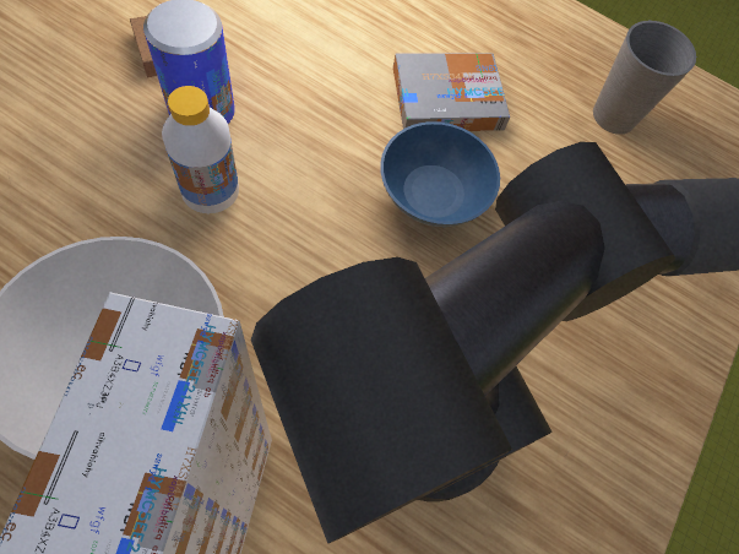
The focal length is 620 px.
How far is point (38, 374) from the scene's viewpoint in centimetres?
52.2

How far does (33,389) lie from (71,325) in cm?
5.8

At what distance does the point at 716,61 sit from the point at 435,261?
6.607ft

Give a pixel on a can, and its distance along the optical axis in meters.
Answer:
[190, 52], 0.537 meters

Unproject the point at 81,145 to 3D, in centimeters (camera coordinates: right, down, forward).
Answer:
(-28.3, -13.1, 62.7)

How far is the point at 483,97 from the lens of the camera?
0.670 m

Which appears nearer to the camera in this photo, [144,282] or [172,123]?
[172,123]

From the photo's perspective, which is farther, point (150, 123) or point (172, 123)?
point (150, 123)

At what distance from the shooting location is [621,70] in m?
0.624

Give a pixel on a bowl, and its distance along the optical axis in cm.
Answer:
(439, 174), 64.7 cm

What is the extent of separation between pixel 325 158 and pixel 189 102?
0.585 ft

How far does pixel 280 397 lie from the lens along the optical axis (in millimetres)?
280

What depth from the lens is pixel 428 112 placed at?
0.654 metres

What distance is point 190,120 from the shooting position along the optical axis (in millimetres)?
499

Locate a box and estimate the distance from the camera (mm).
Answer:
(450, 91), 669 mm

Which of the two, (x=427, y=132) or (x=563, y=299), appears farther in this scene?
(x=427, y=132)

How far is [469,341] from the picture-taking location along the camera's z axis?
11.56 inches

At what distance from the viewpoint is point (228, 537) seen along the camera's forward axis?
0.399m

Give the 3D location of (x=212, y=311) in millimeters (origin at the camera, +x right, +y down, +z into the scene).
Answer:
(-128, 28, 524)

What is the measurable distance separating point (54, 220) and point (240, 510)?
1.097 ft
